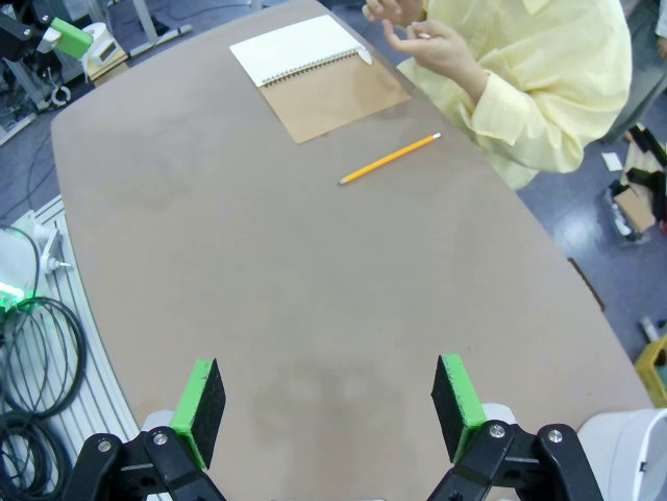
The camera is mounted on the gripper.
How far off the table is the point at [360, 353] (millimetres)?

Roughly 0 millimeters

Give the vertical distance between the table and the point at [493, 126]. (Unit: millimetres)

Roughly 59 millimeters

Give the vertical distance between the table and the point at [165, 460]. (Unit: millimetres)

Roughly 342 millimeters

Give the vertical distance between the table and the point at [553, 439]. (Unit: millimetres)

Roughly 346 millimeters

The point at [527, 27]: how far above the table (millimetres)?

Roughly 153 millimeters

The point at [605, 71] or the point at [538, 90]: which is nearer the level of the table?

The point at [538, 90]

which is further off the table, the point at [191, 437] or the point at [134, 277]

The point at [191, 437]

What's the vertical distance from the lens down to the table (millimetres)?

Roughly 436 millimeters

